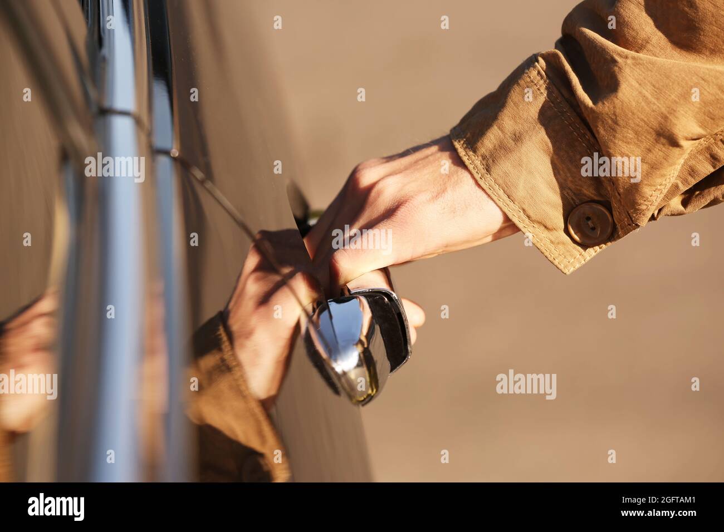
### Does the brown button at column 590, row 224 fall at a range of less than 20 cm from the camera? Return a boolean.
False

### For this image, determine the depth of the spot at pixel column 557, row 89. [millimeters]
About 496 mm

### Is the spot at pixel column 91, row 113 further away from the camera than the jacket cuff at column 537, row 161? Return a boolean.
False

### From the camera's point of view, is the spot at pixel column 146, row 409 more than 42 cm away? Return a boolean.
False

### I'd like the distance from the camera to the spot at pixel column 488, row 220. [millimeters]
About 506 mm

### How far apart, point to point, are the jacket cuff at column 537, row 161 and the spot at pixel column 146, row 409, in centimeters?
About 24.6 cm

